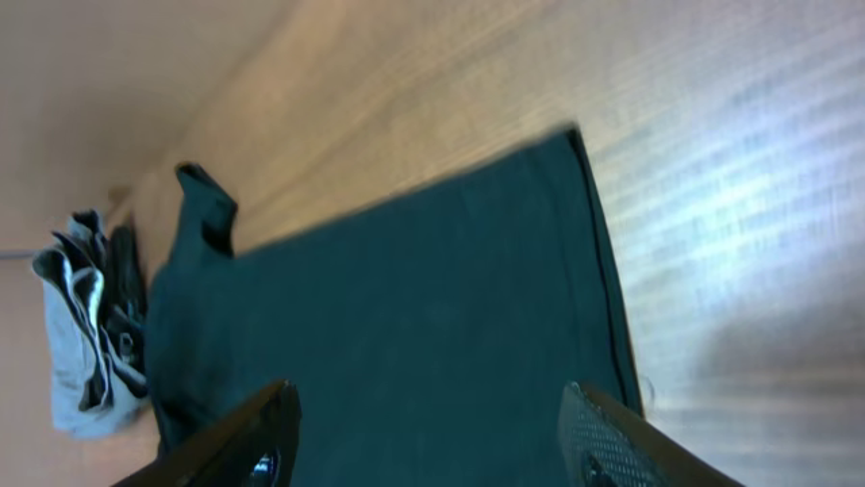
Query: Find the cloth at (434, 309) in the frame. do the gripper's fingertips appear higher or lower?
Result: The gripper's fingertips are lower in the frame.
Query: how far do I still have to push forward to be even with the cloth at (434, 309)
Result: I'd say 6.8 in.
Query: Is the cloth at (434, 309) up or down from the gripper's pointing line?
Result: You'd move down.
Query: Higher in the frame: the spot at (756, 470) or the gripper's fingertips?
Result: The gripper's fingertips are higher in the frame.
